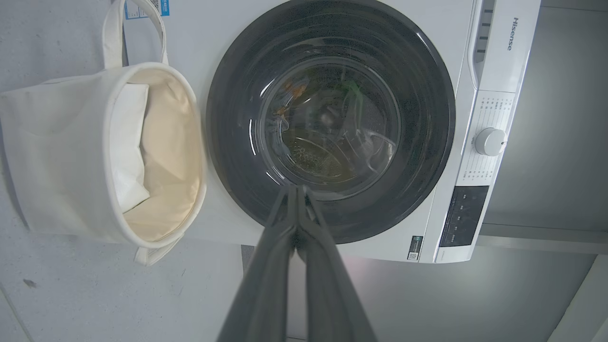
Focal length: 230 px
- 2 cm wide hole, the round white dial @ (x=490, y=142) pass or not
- no
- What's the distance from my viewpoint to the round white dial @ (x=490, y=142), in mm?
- about 454 mm
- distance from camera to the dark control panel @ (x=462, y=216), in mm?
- about 522 mm
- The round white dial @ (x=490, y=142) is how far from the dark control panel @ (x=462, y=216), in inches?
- about 7.0 in
